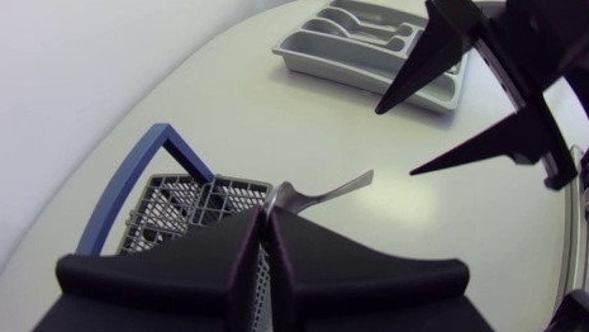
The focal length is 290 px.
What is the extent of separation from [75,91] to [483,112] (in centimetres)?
79.2

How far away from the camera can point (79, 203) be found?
0.412 meters

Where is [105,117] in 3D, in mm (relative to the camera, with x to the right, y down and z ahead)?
(-416, -102, 530)

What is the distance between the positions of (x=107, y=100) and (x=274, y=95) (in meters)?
0.376

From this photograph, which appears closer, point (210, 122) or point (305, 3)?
point (210, 122)

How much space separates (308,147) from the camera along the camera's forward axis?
426 millimetres

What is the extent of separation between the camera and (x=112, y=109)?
0.539m

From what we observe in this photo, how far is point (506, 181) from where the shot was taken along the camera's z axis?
1.129 ft

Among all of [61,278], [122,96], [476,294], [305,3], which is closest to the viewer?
[61,278]

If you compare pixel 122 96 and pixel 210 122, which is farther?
pixel 122 96

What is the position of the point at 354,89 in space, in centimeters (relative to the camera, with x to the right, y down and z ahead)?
(10.7, -13.3, 48.7)

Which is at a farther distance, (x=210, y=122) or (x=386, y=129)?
(x=210, y=122)

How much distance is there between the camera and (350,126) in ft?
1.441

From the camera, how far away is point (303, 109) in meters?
0.472

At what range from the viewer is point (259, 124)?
1.532 feet

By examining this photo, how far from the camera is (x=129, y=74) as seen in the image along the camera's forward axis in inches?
21.72

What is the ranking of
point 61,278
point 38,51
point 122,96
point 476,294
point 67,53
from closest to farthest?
1. point 61,278
2. point 476,294
3. point 38,51
4. point 67,53
5. point 122,96

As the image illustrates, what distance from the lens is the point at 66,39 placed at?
39.5 cm

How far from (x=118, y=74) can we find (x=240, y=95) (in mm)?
297

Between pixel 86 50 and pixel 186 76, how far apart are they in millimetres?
236

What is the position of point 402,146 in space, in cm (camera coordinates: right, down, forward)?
(16.0, -2.7, 40.6)

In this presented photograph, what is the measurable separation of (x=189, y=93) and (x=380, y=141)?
0.381 meters

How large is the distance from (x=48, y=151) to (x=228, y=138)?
15.39 inches
